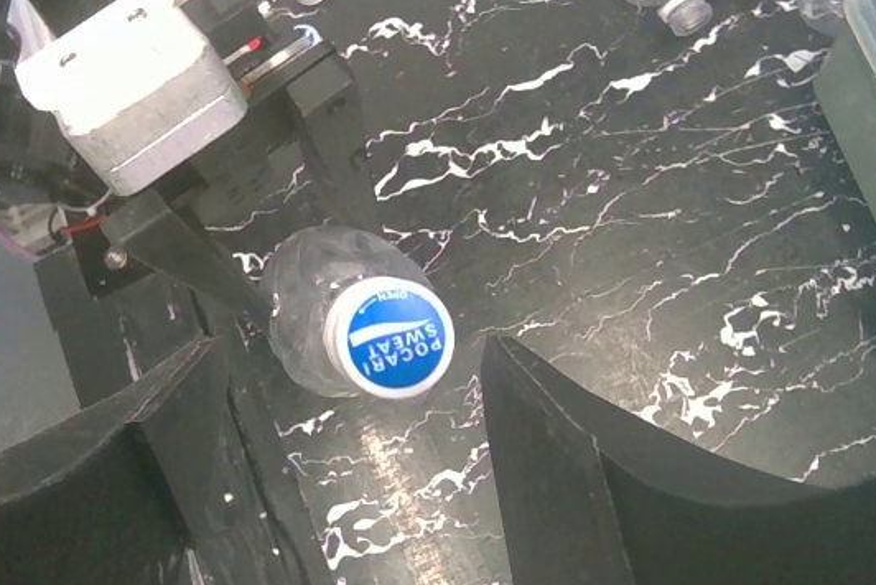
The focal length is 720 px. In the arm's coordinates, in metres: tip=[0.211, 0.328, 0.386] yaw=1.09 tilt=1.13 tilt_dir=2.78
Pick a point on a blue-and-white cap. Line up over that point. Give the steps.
Blue-and-white cap: pixel (389, 336)
Where the gripper would land: (378, 357)
Offset right in the picture: about 0.003 m
Offset up in the picture: about 0.005 m
Picture right, in the arm's axes = (cos(yaw), sin(yaw)) = (cos(1.09), sin(1.09)) = (0.462, 0.887)
Picture up, in the arm's axes = (-sin(yaw), cos(yaw)) = (-0.887, 0.462)
Move = offset right * picture right + offset up * picture up = 0.003 * (0.462, 0.887) + 0.005 * (-0.887, 0.462) = (-0.003, 0.005) m
New position = tip + move = (0.211, 0.328) + (-0.003, 0.005) = (0.208, 0.333) m
Length of the move = sqrt((-0.003)^2 + 0.005^2) = 0.006 m
Already lined up (within 0.02 m)? 0.006 < 0.02, so yes
